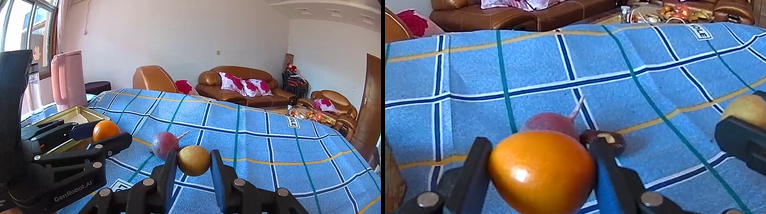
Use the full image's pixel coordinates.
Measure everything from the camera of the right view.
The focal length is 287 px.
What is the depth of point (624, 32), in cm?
38.9
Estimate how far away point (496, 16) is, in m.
2.116
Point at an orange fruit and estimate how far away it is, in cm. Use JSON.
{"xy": [542, 181], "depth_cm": 9.2}
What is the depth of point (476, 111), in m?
0.294
